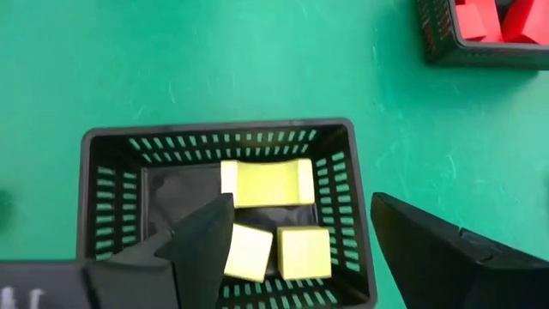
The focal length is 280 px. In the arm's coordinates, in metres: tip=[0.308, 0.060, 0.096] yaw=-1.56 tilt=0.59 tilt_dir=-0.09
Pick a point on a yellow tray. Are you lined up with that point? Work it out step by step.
Yellow tray: at (269, 184)
Where the gripper would land: (283, 211)
Offset right in the picture ≈ -0.010 m
Offset up in the picture ≈ 0.016 m
Picture right, in the arm's axes = (cos(yaw), sin(yaw)) = (cos(-1.56), sin(-1.56)) = (0.011, -1.000)
Picture up, in the arm's axes = (-sin(yaw), cos(yaw)) = (1.000, 0.011)
Move = offset right · picture right + offset up · picture up = -0.010 · (0.011, -1.000) + 0.016 · (1.000, 0.011) = (0.016, 0.010) m
Target = tip + move = (0.308, 0.060) + (0.016, 0.010) = (0.324, 0.070) m
Length of the move = √(0.016² + 0.010²) = 0.019 m
Lined up (within 0.02 m)? 0.019 < 0.02, so yes
